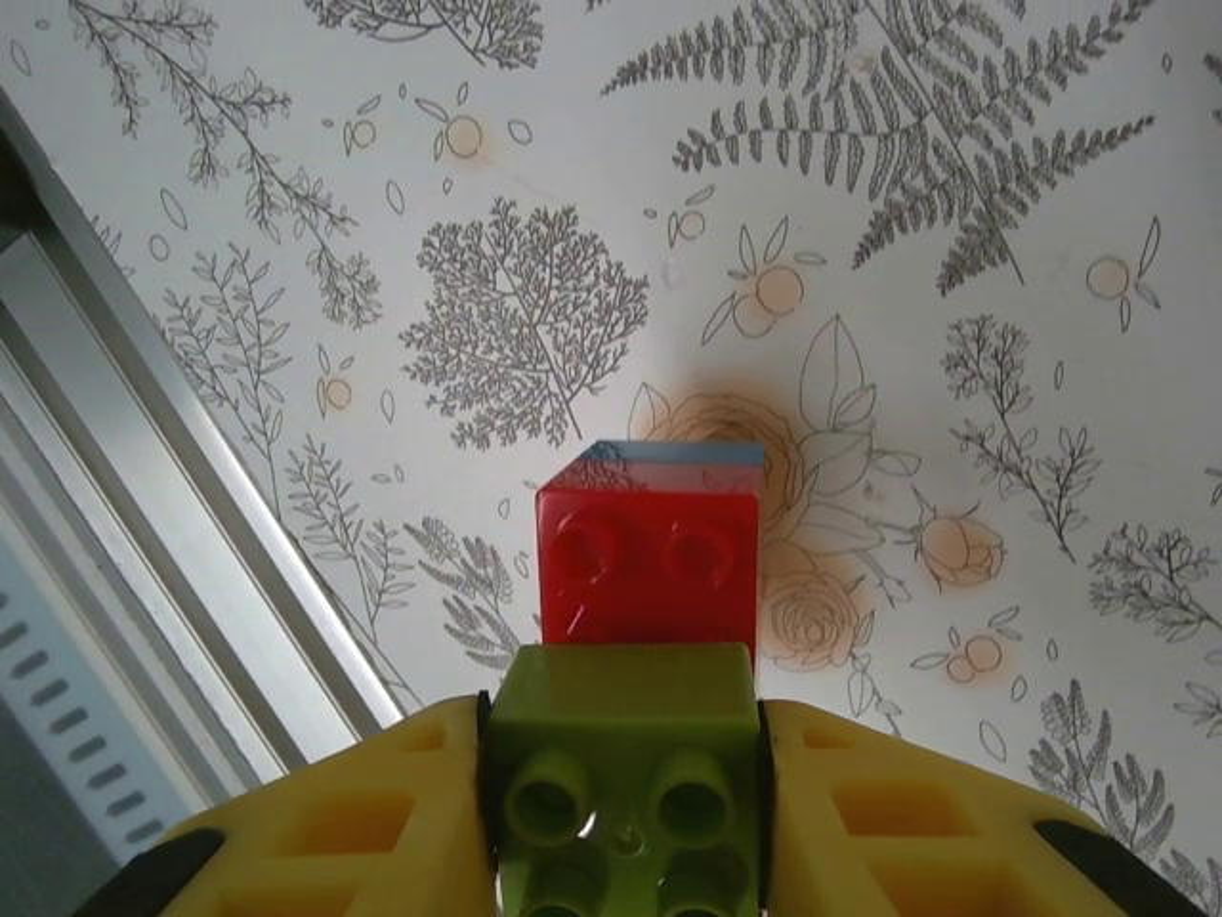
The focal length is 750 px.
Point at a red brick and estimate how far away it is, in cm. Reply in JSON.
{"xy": [650, 566], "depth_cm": 10.1}
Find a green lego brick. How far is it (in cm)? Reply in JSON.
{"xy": [623, 765], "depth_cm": 8.2}
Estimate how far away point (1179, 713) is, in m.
0.168
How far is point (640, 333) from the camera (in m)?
0.175
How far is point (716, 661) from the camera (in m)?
0.094
